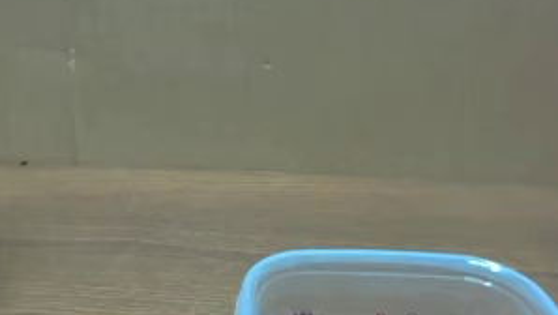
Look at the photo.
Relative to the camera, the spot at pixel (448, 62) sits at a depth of 59.6 centimetres.
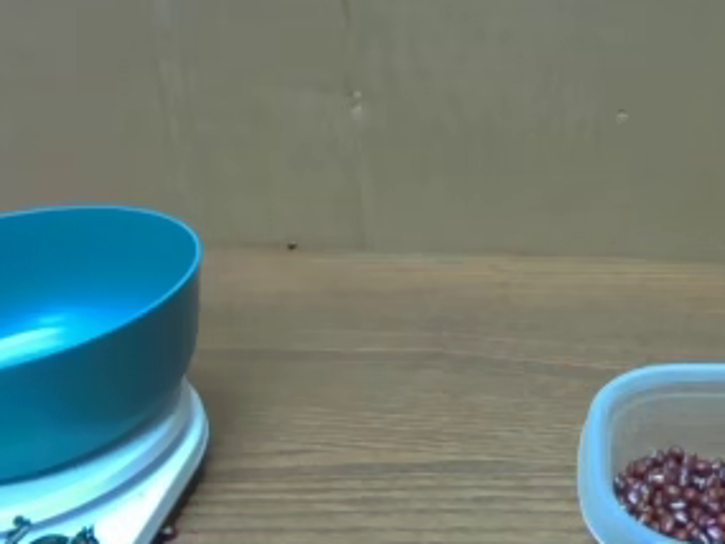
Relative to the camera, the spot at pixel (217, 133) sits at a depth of 65.0 centimetres.
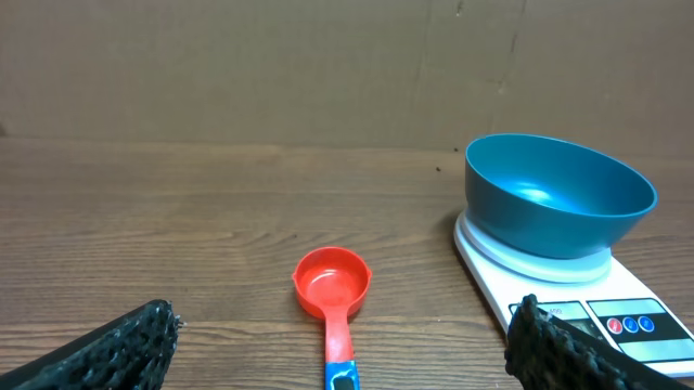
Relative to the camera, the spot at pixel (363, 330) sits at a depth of 28.9 centimetres.
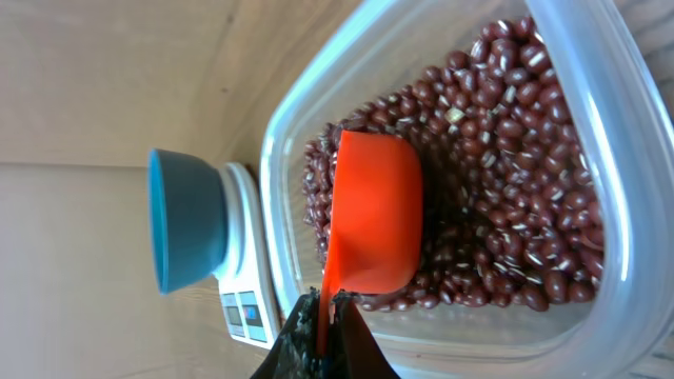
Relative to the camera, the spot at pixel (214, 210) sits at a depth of 35.5 centimetres.
